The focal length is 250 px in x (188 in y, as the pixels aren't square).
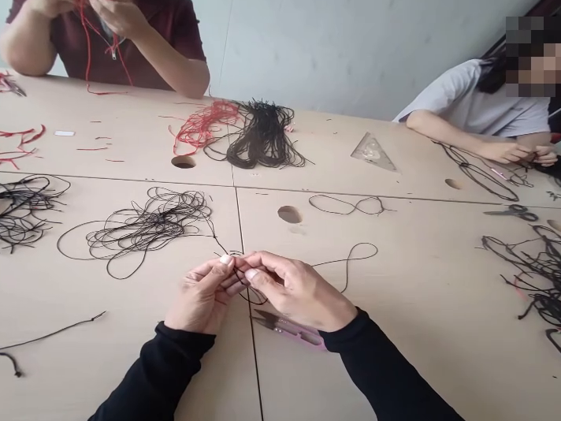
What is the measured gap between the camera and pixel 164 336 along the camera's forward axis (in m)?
0.221

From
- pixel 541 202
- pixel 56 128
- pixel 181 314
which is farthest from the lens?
pixel 541 202

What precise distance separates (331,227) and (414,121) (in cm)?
75.8

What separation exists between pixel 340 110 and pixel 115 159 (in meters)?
1.972

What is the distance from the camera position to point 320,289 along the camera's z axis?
24.4 cm

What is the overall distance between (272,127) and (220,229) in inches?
18.25

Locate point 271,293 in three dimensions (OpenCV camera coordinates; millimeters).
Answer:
(-11, 110, 245)

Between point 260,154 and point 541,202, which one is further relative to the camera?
point 541,202

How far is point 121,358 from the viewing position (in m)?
0.234

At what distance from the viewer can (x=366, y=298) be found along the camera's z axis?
388 mm

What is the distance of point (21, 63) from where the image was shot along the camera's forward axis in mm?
517

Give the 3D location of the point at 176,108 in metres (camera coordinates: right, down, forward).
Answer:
(-0.282, -0.361, 0.647)

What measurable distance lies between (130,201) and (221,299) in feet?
0.849

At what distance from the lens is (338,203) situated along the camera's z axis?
543 mm

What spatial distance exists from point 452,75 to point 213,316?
1192 millimetres

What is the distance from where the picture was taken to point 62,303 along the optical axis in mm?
249

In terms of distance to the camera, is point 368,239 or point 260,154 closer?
point 368,239

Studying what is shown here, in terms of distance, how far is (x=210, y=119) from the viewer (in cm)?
65.7

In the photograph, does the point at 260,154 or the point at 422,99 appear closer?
the point at 260,154

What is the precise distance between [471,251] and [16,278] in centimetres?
75.4

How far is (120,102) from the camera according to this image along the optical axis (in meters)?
0.590

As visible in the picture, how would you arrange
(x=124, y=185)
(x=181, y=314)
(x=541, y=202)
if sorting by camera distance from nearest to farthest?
(x=181, y=314)
(x=124, y=185)
(x=541, y=202)

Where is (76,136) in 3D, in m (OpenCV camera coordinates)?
(-0.425, -0.203, 0.466)
